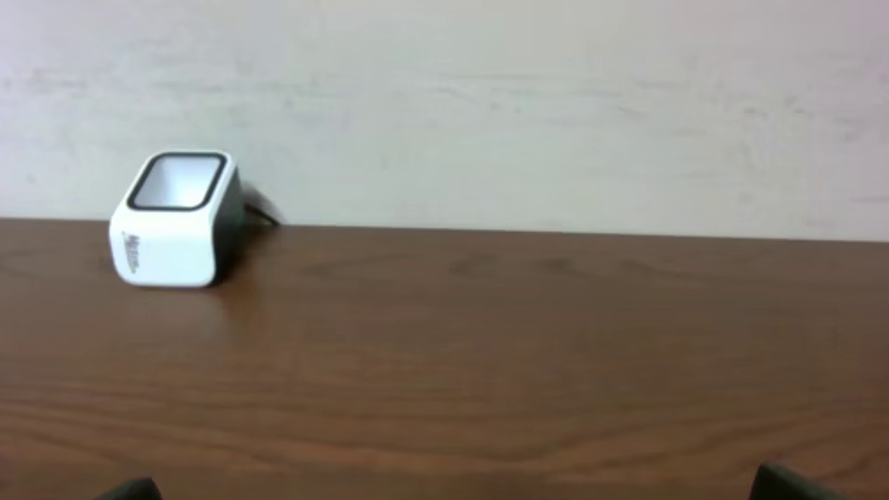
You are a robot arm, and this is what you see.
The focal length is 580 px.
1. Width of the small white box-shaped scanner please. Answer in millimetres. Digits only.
104
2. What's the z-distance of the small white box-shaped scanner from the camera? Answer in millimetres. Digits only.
471
